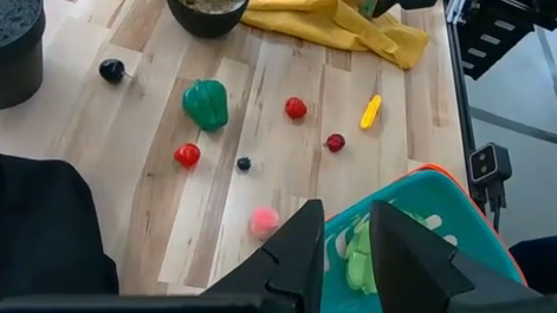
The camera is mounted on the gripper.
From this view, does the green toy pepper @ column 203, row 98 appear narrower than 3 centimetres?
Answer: No
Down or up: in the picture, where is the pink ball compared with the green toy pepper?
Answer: down
